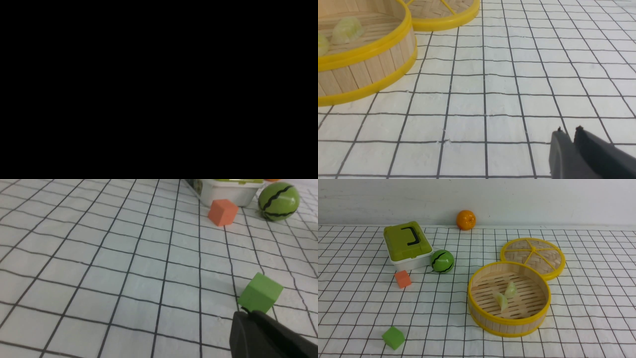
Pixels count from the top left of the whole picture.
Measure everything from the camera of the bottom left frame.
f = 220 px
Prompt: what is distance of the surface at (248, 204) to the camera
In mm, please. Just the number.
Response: 514

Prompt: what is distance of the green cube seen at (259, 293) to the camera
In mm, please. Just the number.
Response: 262

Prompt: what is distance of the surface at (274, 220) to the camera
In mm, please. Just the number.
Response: 465

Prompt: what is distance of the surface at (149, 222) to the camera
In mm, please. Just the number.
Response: 387

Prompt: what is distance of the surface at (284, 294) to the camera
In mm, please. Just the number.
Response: 316

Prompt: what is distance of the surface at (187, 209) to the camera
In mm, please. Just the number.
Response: 447

